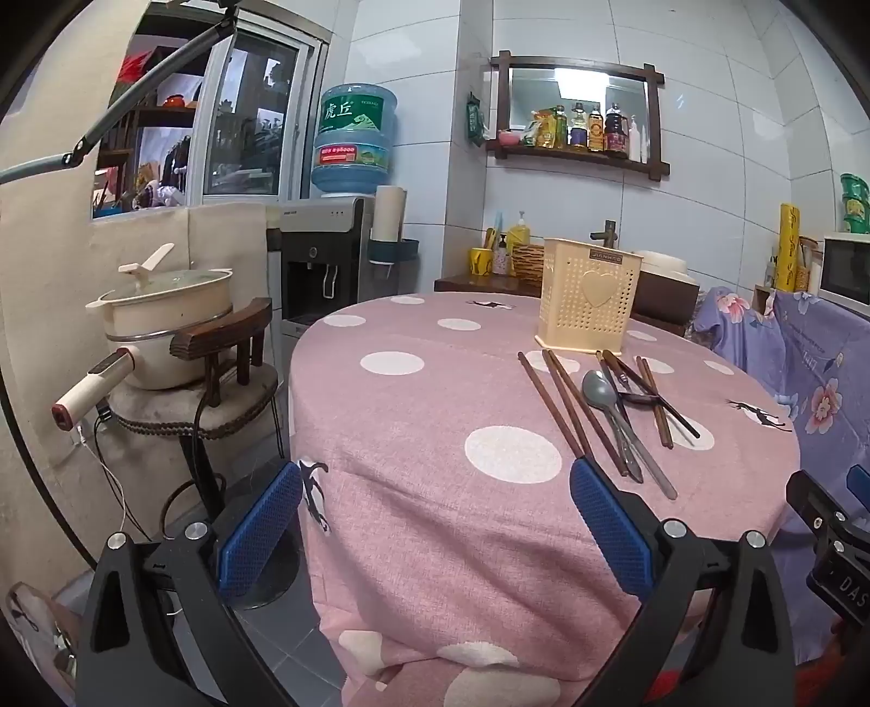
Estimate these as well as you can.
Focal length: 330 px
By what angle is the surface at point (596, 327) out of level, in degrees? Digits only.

89

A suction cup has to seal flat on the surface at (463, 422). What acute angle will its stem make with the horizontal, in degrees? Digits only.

90

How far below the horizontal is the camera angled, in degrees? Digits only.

20

